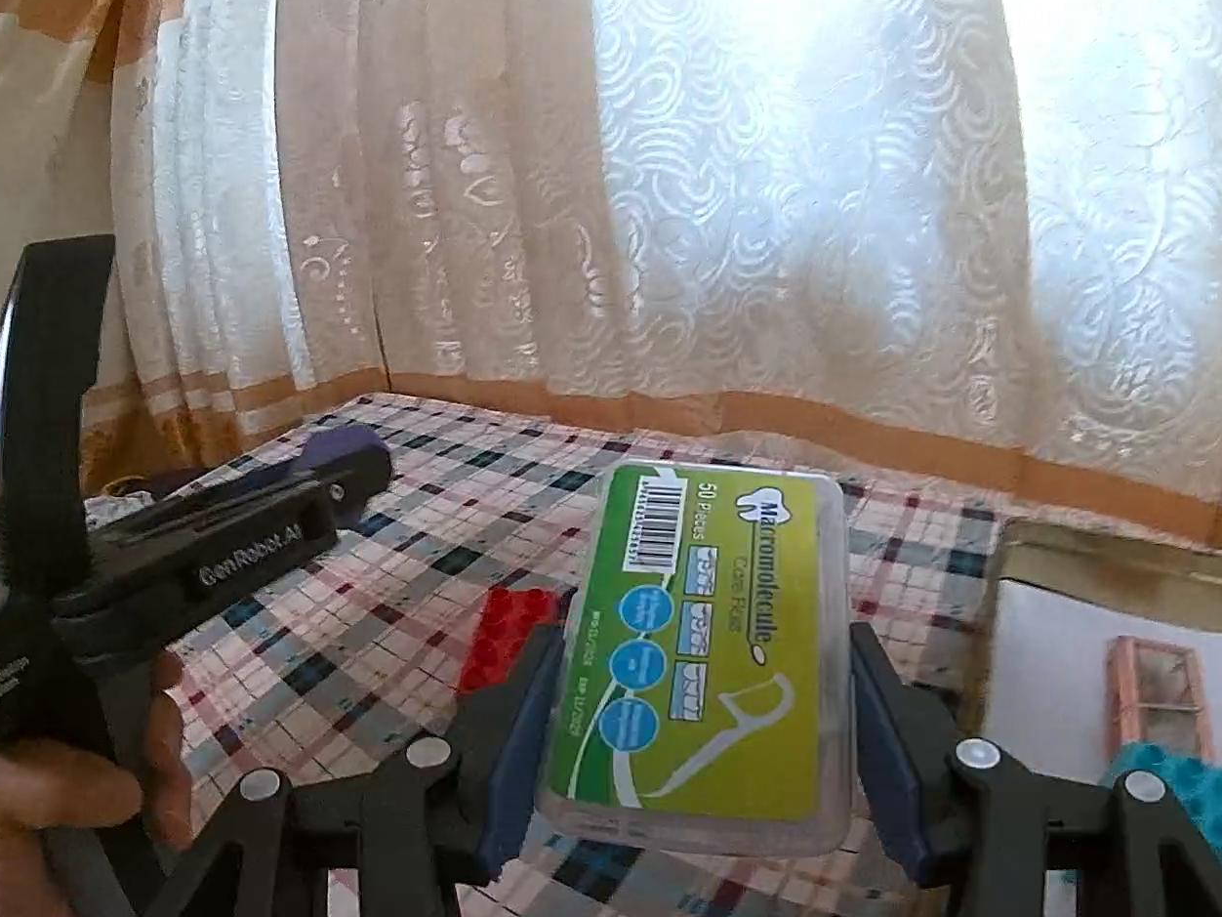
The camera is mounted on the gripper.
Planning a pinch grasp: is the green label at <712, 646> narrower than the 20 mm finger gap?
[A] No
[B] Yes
A
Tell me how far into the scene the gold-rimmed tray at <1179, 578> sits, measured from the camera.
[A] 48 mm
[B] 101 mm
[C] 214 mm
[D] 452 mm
C
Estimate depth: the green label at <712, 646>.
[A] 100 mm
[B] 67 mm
A
